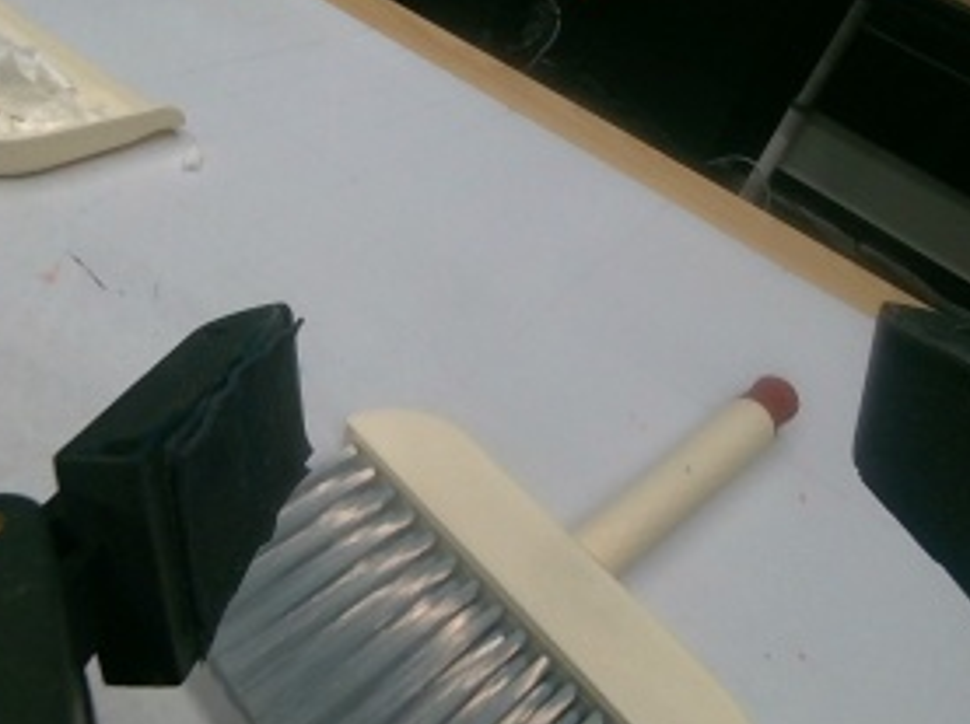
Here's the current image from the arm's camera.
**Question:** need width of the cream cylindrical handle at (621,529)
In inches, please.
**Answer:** Around 0.8 inches across.

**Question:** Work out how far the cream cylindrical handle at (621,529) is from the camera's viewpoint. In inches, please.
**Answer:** About 9.6 inches from the camera.

